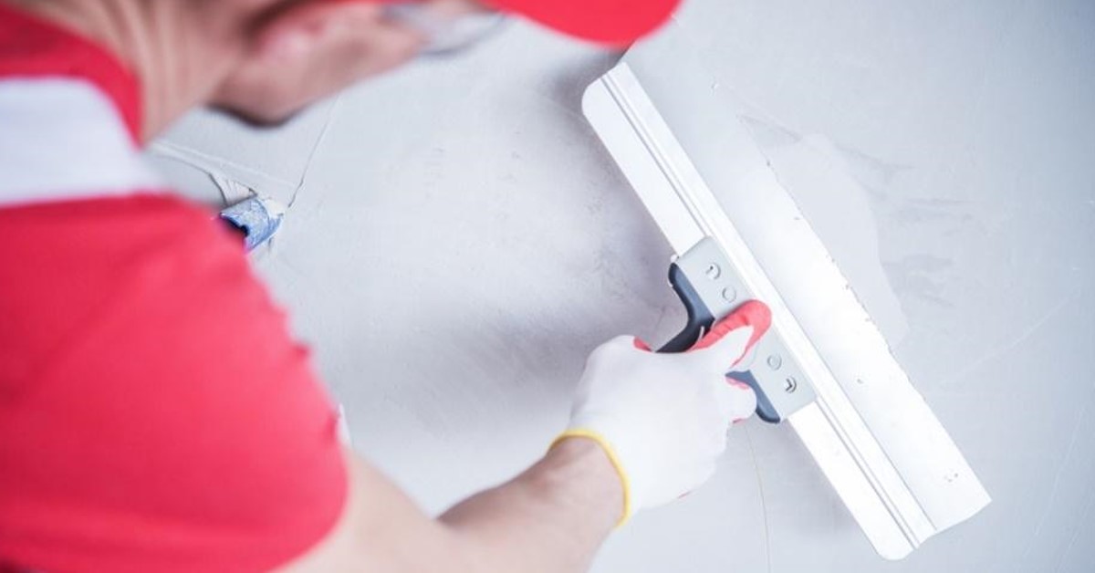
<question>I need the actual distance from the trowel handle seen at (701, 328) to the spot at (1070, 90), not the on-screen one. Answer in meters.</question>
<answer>0.43m</answer>
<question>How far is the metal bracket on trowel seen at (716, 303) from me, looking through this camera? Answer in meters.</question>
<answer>1.57m</answer>
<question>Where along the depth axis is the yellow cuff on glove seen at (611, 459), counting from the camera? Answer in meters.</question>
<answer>1.46m</answer>
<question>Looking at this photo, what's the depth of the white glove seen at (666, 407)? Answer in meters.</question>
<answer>1.52m</answer>
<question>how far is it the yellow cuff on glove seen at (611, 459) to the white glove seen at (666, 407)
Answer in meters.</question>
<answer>0.09m</answer>
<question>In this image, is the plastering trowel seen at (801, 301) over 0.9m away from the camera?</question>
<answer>Yes</answer>
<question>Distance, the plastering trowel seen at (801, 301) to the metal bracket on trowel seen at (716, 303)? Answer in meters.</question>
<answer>0.08m</answer>
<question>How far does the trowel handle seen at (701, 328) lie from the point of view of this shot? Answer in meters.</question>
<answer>1.60m</answer>
